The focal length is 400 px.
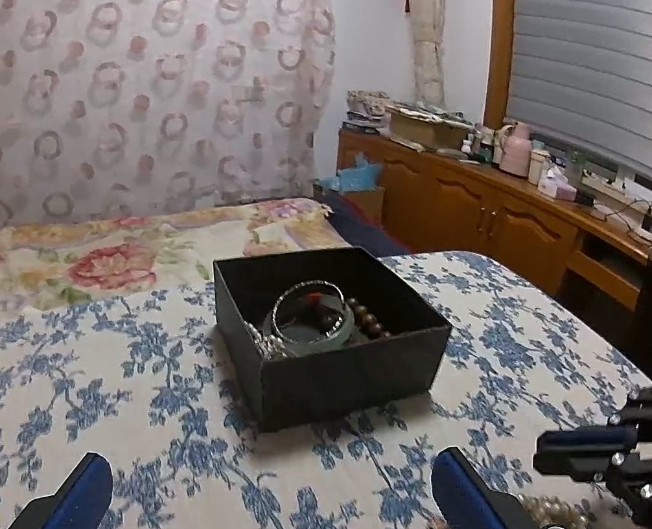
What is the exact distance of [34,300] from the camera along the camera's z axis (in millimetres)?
778

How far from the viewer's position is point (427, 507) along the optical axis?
182mm

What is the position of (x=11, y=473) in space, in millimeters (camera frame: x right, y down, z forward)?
(-180, 113, 153)

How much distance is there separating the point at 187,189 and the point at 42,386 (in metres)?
1.954

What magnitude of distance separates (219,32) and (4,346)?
2000mm

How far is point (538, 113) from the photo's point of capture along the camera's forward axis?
1.683 meters

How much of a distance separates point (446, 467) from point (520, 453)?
173 mm

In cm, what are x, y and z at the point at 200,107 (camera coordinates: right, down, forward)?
(-61.1, -84.1, 188.9)

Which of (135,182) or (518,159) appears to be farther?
(135,182)

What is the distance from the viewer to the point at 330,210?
4.858 ft

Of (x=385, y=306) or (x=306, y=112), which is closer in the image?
(x=385, y=306)

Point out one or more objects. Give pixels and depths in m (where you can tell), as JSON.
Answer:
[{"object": "floral quilt", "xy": [118, 263], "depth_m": 1.007}, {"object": "grey blind", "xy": [643, 44]}, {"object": "pink jug", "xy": [515, 147], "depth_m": 1.582}, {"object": "wooden cabinet", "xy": [480, 205], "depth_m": 1.553}]

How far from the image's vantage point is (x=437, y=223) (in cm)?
177.0

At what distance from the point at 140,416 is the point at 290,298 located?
154 millimetres

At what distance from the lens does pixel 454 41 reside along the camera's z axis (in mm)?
1942

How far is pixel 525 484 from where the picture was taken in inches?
7.86

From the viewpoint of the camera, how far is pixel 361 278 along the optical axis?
34.2 centimetres

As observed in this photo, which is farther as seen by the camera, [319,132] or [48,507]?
[319,132]
